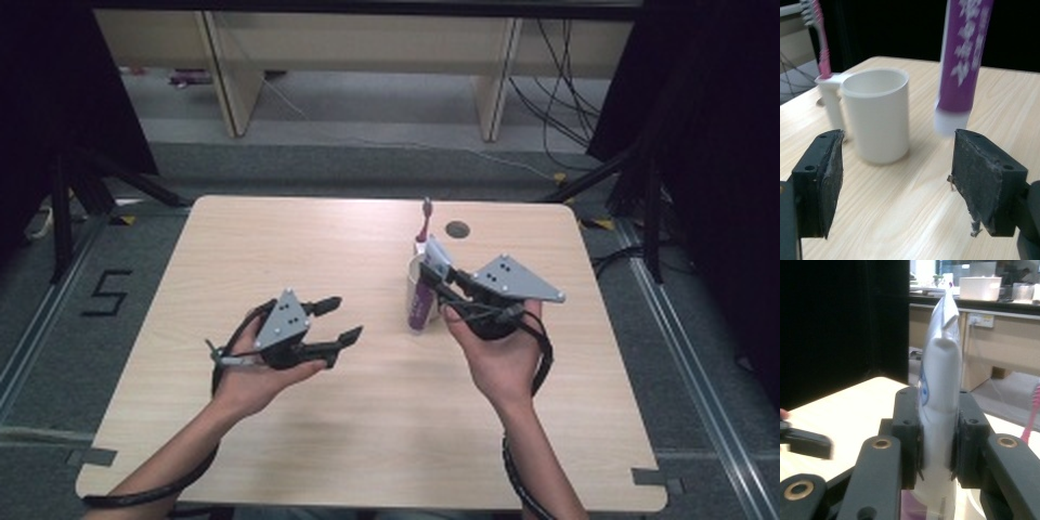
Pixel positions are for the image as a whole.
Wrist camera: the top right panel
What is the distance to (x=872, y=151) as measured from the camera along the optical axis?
274mm

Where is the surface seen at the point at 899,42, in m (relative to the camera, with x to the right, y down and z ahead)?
(-0.054, -0.442, 1.194)

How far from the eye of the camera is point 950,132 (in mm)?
191

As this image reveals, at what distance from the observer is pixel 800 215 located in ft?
0.220

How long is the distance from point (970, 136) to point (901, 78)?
0.603ft

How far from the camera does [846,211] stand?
236 millimetres

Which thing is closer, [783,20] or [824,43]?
[824,43]

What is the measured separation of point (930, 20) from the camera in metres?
1.043

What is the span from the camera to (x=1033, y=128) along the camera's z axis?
0.341 metres

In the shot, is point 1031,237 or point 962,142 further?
point 962,142

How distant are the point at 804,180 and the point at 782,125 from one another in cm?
36.8

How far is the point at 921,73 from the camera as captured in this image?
526 mm

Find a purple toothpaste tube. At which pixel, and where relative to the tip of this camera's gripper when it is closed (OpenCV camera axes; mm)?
[963, 60], offset (40, -54, 49)

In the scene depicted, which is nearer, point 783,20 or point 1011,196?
point 1011,196

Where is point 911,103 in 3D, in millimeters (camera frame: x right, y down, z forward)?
(2, -46, 415)

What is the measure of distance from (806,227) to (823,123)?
0.328 m

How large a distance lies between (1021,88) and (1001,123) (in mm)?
127

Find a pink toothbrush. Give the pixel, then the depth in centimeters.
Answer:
(824, 63), 26.8 centimeters

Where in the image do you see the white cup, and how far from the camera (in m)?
(877, 115), 0.241 m

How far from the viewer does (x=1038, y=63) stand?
93.3cm
